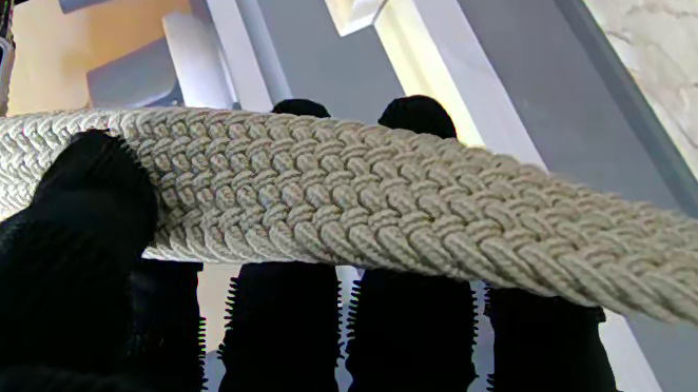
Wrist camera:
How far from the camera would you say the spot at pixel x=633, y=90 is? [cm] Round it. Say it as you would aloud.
forty-six centimetres
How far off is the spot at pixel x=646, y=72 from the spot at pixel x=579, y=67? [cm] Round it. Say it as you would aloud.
five centimetres
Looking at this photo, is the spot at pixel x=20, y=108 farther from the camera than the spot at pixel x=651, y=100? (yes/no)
yes
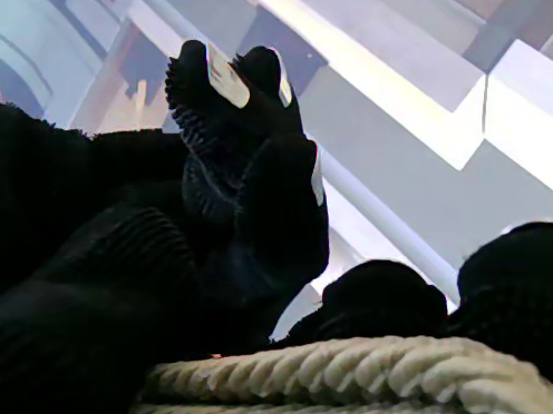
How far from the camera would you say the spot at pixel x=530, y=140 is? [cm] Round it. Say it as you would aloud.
forty-one centimetres
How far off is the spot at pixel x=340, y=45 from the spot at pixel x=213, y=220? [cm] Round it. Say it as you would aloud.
forty-four centimetres
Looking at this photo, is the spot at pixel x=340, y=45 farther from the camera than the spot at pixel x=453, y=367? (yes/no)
yes
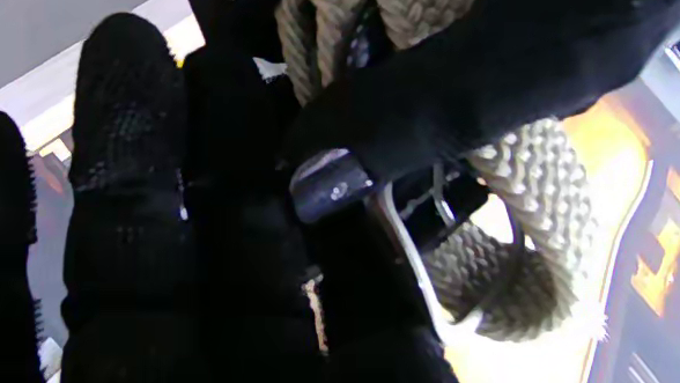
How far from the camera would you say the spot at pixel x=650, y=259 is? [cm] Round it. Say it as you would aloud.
eighty-nine centimetres
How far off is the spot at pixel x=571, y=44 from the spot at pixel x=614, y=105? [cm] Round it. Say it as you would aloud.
ninety-six centimetres
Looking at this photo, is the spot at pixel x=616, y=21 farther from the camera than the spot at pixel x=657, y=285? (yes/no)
no
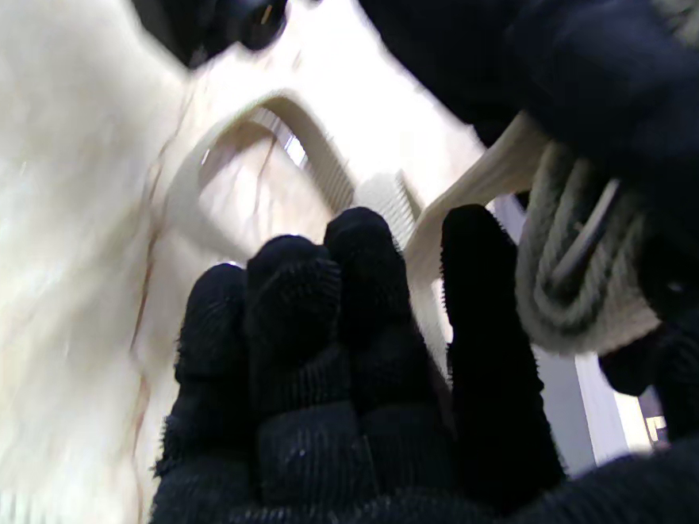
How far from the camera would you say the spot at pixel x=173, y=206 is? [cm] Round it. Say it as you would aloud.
twenty-four centimetres
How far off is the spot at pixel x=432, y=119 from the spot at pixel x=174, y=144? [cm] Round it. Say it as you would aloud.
fifty centimetres
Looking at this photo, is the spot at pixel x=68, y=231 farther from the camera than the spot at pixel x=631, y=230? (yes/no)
yes
